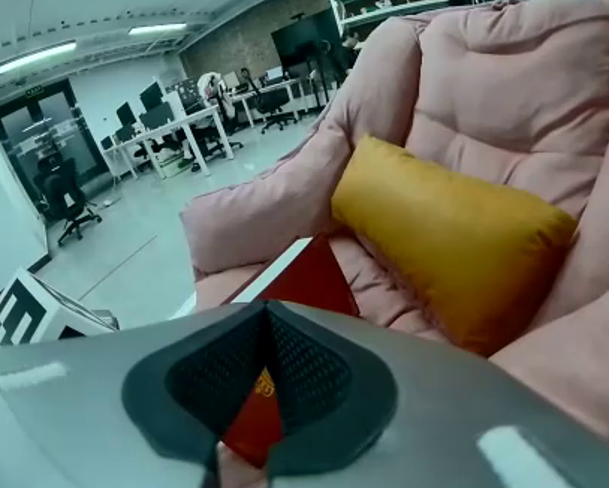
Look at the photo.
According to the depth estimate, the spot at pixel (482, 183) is 0.23 meters from the camera.
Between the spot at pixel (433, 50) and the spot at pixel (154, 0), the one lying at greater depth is the spot at pixel (154, 0).
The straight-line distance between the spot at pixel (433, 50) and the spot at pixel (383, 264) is 0.41 meters.
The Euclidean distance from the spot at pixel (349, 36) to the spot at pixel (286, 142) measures 1.67 meters.
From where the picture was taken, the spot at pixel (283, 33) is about 2.72 meters away.
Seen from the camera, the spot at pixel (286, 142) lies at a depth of 2.67 meters.
